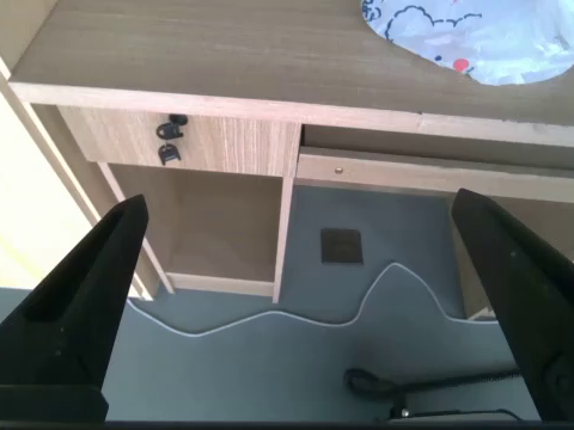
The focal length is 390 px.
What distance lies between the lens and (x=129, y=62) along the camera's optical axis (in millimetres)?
447

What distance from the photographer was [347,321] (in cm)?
106.1

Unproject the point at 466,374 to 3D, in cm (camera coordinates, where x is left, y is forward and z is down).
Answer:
(-45.7, 102.2, 40.8)

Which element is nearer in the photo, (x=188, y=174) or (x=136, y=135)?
(x=136, y=135)

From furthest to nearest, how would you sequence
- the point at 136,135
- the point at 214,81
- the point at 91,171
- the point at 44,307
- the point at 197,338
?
the point at 197,338, the point at 91,171, the point at 136,135, the point at 214,81, the point at 44,307

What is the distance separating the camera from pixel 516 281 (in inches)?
3.95

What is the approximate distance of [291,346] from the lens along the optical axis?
101.8 cm

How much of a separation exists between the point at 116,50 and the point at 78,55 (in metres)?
0.04

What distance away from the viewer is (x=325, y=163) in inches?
21.16

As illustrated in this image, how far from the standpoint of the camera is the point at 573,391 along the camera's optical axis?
8.2cm

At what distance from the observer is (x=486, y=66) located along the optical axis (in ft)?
1.49

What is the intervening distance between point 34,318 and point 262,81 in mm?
406

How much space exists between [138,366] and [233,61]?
81.9 cm

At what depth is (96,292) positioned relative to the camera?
0.09m

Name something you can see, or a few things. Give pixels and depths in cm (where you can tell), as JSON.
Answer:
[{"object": "white cable", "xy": [282, 313]}, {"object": "white plastic shopping bag", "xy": [501, 35], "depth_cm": 44.3}]

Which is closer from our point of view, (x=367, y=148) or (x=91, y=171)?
(x=367, y=148)

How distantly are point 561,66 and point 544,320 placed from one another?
48.7 centimetres

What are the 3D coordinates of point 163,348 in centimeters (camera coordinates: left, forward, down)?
(32.0, 99.3, 34.7)
